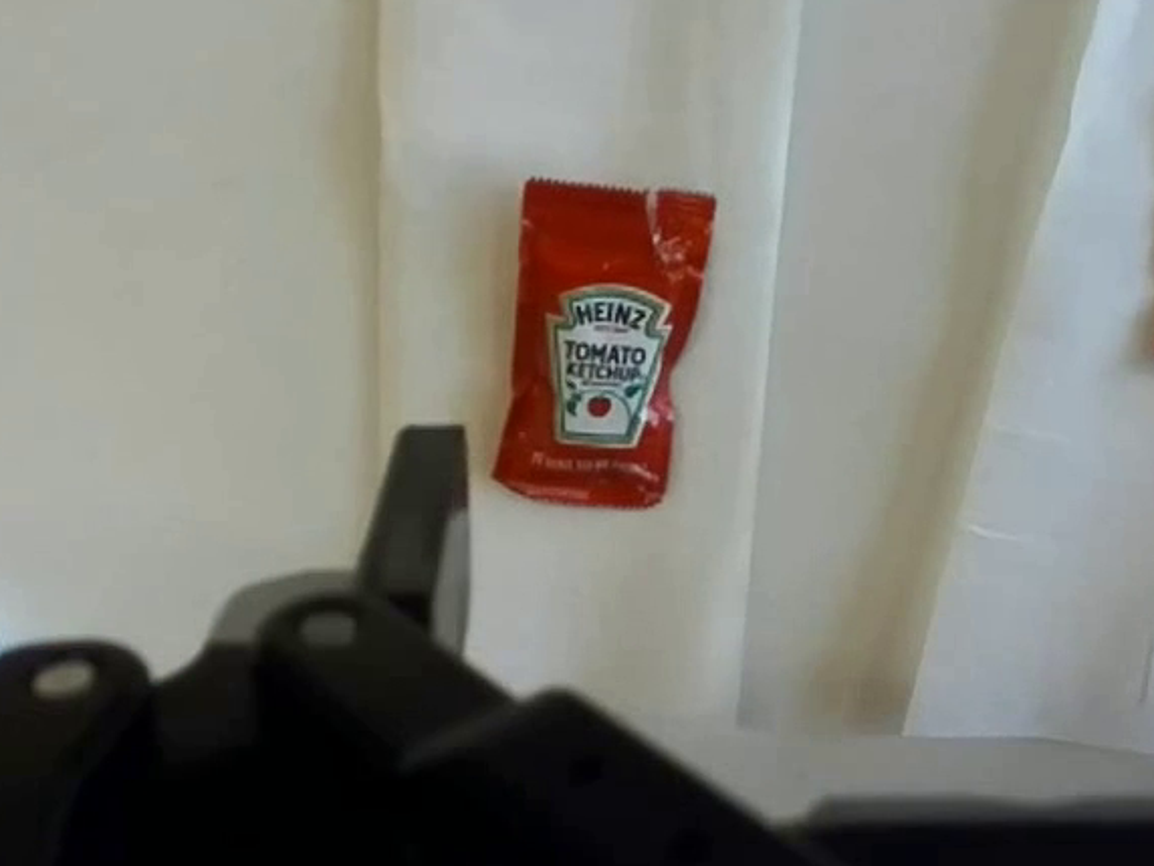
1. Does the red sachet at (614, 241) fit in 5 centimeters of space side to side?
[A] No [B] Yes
B
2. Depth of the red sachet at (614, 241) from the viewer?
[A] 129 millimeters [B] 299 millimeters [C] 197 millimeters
B
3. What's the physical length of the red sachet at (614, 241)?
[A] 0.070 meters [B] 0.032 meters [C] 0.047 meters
A
